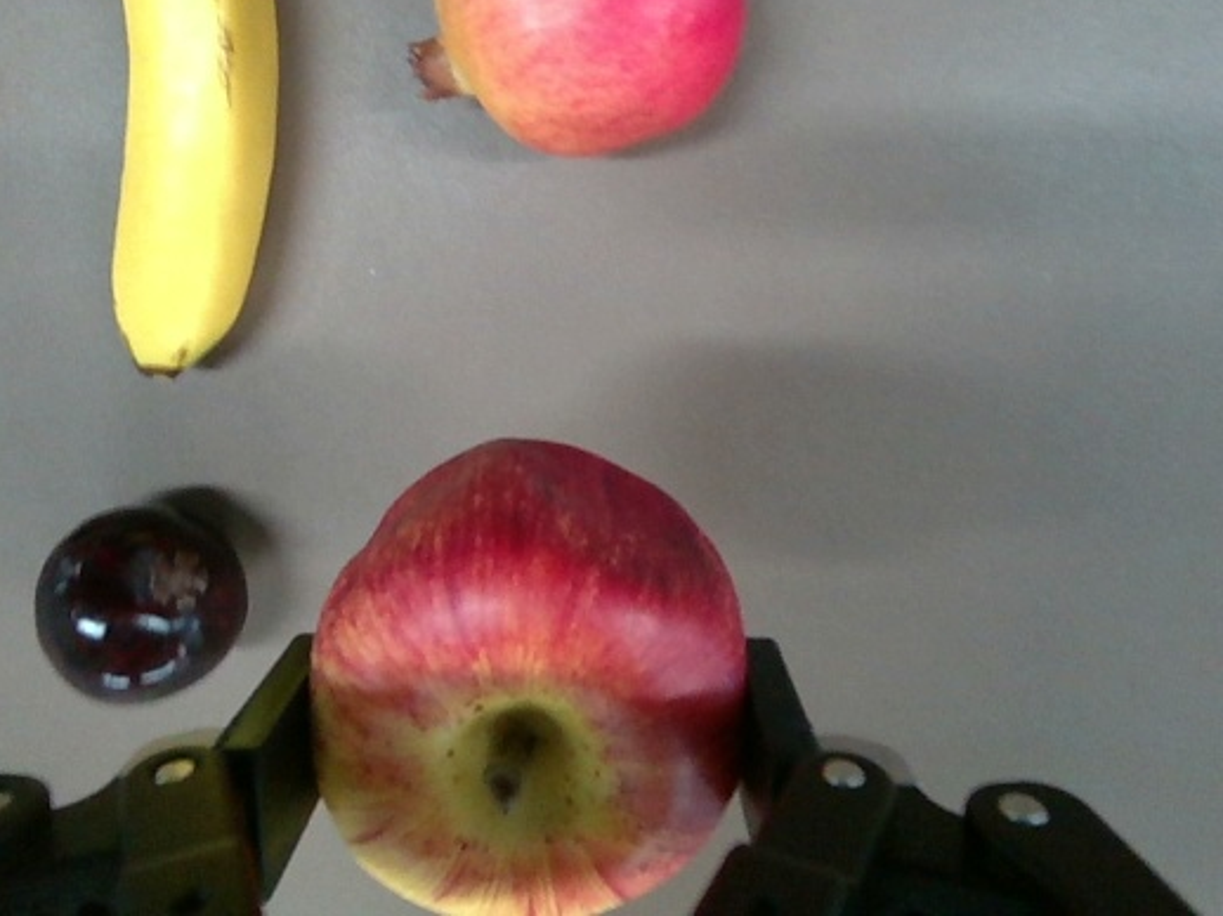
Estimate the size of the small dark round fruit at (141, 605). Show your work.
Physical span ≈ 5.8 cm
Edges: (117, 510), (164, 696)
Span in pixels = sqrt((164 - 117)^2 + (696 - 510)^2) = 192 px
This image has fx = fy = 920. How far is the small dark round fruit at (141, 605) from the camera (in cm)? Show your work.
Depth = focal length * physical span / span in pixels = 920 * 5.8 / 192 = 27.8 cm
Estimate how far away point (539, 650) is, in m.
0.123
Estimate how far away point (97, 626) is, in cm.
26.6
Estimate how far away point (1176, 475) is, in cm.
29.2
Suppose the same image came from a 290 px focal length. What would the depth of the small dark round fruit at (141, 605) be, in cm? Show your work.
Depth = focal length * physical span / span in pixels = 290 * 5.8 / 192 = 8.8 cm
